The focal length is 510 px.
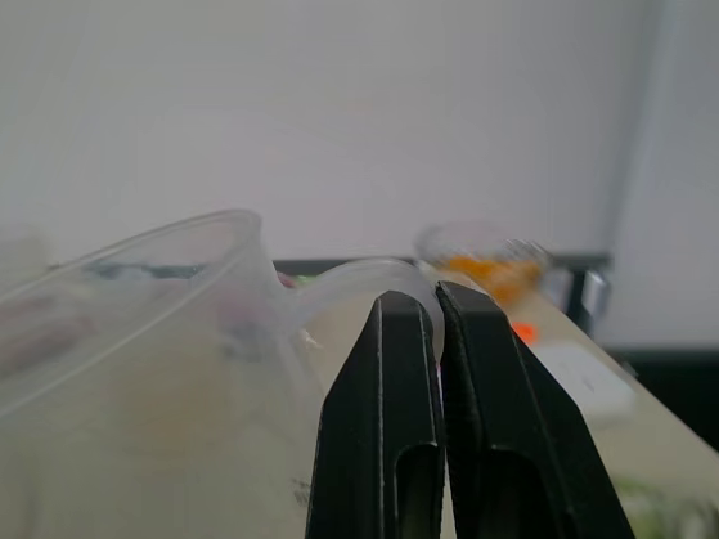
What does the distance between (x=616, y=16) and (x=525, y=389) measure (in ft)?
2.992

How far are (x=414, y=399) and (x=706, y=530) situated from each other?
1.099ft

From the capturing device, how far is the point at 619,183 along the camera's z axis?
88.3cm

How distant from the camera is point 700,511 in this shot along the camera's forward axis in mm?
311

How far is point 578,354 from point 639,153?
462 millimetres

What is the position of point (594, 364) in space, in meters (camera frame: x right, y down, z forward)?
(0.236, 0.095, 0.517)

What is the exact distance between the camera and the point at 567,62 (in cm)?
79.8

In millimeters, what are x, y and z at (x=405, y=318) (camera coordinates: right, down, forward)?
(7, 7, 78)

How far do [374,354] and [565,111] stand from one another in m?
0.863

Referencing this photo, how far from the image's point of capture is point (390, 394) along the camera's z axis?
0.064m

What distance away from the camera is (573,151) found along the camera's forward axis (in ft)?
2.791

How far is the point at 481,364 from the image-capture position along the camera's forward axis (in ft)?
0.228

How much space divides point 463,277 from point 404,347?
570mm

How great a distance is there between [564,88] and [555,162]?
11.9 centimetres

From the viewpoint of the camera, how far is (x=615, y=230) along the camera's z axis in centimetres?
89.3

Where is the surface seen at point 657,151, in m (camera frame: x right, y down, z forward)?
(0.470, -0.187, 0.806)

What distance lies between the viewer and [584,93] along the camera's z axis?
816 millimetres

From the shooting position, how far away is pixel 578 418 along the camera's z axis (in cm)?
6.5
